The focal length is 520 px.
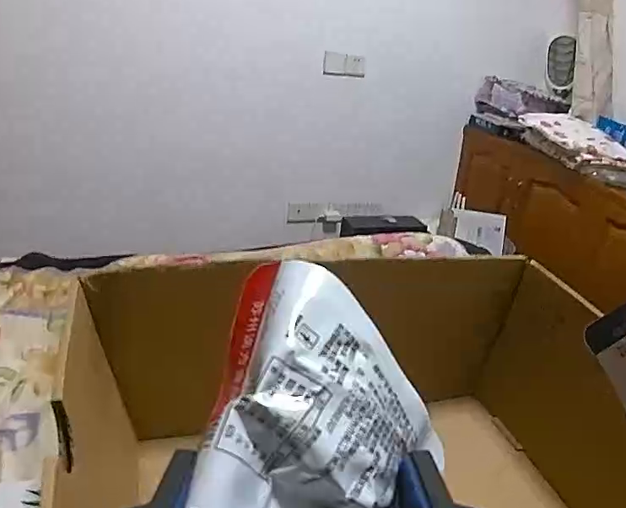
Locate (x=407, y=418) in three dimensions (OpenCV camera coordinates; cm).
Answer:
(2.4, 4.2, 12.6)

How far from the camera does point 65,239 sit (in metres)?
1.808

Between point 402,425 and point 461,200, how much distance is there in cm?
222.8

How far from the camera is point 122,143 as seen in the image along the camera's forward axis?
174.9 cm

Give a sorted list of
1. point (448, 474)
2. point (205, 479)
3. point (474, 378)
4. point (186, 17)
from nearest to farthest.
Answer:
point (205, 479) → point (448, 474) → point (474, 378) → point (186, 17)

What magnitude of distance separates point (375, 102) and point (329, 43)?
310mm

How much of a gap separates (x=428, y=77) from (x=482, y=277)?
1.881 meters

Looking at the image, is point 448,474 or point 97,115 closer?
point 448,474

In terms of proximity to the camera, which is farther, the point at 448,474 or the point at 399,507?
the point at 448,474

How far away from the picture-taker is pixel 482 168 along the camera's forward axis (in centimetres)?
209.6

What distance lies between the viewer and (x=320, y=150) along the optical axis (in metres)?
2.031

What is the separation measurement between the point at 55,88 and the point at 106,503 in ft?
5.668

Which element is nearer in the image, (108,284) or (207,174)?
(108,284)

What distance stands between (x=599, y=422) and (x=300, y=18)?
5.885 ft

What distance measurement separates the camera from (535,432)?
33.7 cm

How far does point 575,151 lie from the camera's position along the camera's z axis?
155.0 centimetres

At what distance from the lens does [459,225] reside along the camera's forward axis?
6.790ft

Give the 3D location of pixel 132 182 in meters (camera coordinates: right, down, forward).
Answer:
(-0.657, -0.277, 1.823)

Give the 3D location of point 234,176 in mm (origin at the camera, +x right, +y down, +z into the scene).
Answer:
(-298, -300, 1956)

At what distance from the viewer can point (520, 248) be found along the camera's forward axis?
1.903 metres

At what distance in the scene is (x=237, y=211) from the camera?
2.027 metres

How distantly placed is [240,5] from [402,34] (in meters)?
0.643

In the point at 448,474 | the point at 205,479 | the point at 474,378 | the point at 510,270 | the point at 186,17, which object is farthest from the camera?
the point at 186,17
